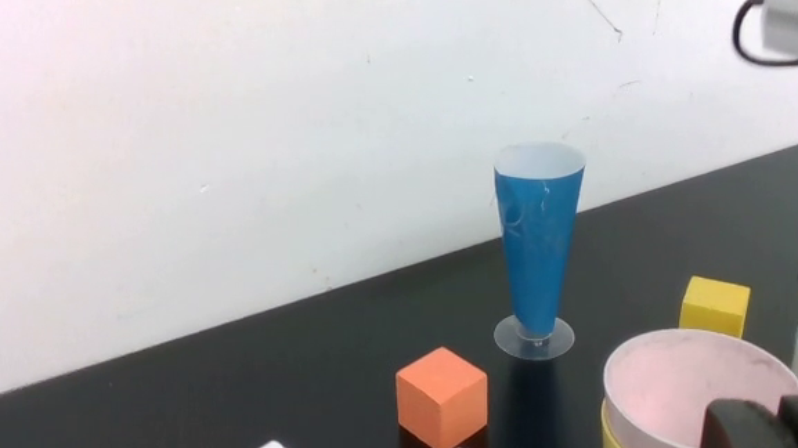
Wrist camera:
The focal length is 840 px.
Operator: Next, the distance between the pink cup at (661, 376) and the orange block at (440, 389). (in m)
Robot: About 0.127 m, straight-line.
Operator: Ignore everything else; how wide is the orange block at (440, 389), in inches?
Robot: I'd say 2.2 in.
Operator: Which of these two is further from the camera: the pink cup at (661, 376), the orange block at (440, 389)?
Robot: The orange block, it's more distant.
